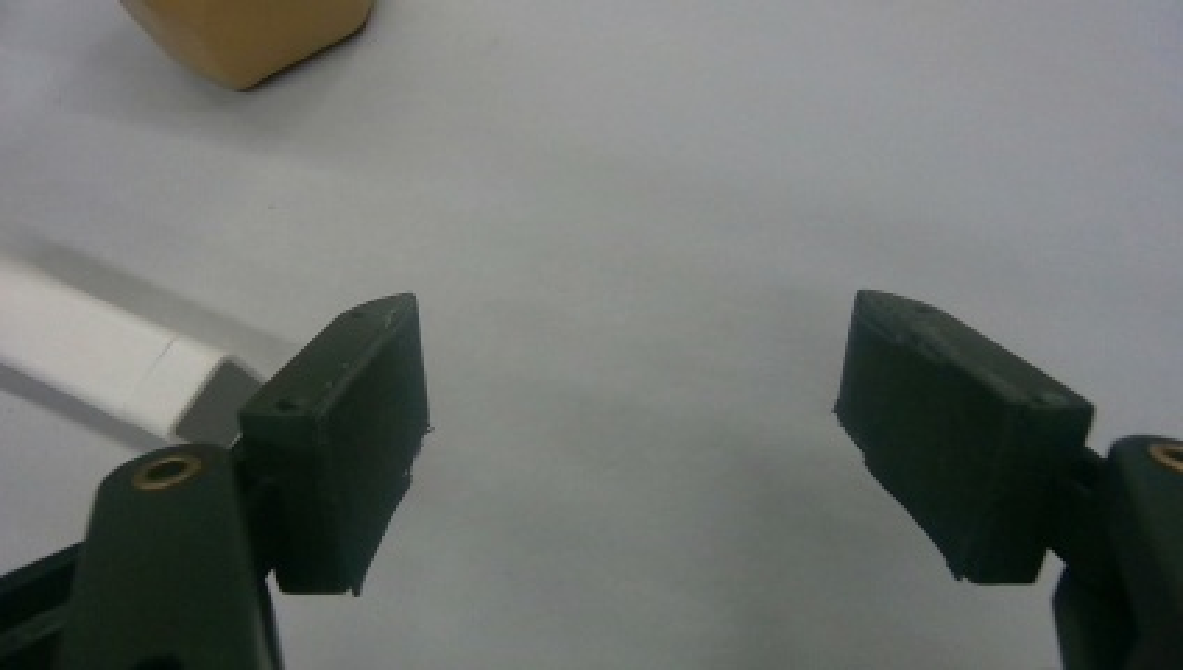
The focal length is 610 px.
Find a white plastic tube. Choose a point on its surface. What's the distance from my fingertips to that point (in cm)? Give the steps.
Where the fingertips would meet: at (638, 370), depth ≈ 11.2 cm
White plastic tube: at (132, 369), depth ≈ 11.8 cm
Ahead = object depth − fingertip depth = 11.8 − 11.2 = 0.6 cm
Right of the fingertips ≈ -9.9 cm
Down from the fingertips ≈ 0.0 cm
Distance = √(ahead² + right² + down²) = √(0.6² + (-9.9)² + 0.0²) = 9.9 cm
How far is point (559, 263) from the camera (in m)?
0.147
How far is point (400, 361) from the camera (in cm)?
8.8
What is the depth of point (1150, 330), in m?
0.128
